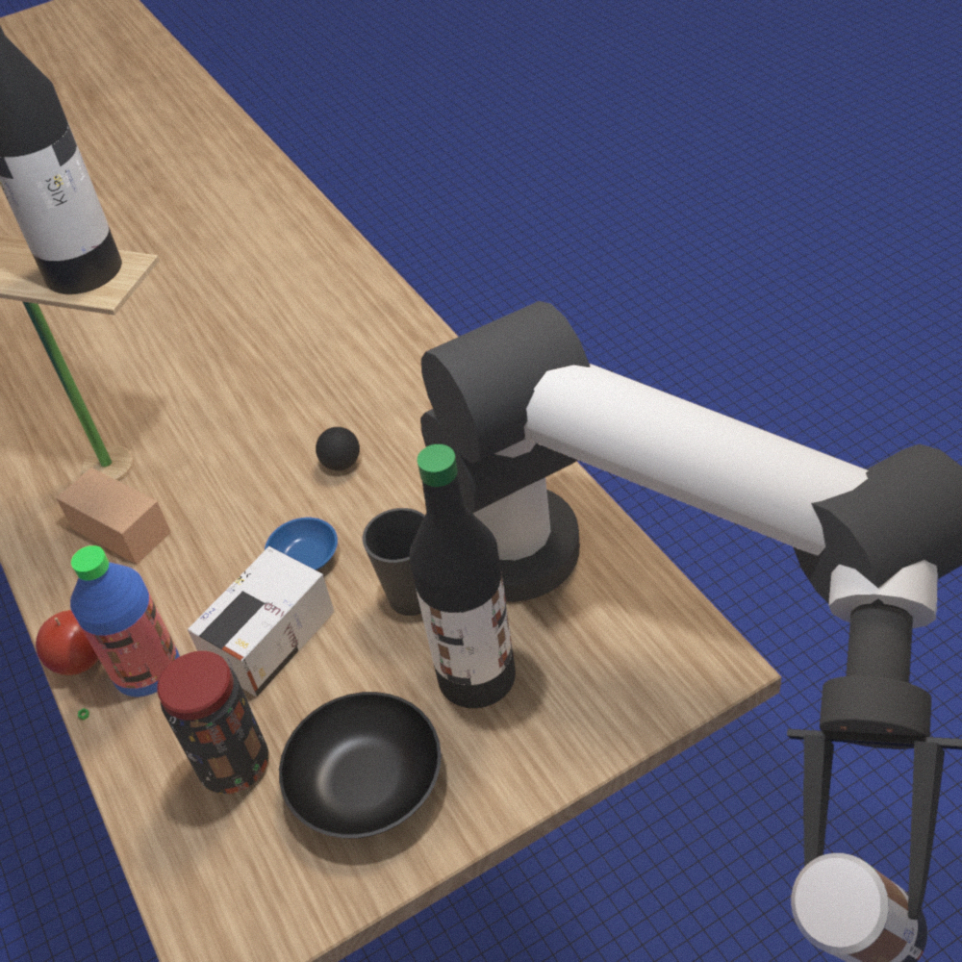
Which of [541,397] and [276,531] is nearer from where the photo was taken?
[541,397]

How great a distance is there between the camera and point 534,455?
110.0 cm

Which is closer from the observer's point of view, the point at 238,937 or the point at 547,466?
the point at 238,937

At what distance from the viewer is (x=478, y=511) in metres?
1.169

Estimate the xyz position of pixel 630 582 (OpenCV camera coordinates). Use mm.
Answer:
(151, 103, 1216)

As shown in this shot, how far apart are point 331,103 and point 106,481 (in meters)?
2.257

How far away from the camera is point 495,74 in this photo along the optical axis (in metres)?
3.336

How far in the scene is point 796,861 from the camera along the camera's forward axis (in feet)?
5.621

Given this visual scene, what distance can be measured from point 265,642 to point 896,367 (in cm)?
164.8

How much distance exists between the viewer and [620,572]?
1.226 metres

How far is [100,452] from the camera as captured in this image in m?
1.383

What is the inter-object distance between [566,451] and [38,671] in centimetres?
139.8

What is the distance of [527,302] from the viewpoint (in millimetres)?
2637

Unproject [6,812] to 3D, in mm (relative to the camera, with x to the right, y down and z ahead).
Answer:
(-750, 524, 1900)

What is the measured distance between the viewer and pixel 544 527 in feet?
3.937

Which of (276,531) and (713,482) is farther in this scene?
(276,531)

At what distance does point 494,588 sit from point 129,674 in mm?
383

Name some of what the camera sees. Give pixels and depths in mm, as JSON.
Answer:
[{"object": "ball", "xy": [337, 448], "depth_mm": 1332}, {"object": "bottle", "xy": [460, 590], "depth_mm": 1002}]
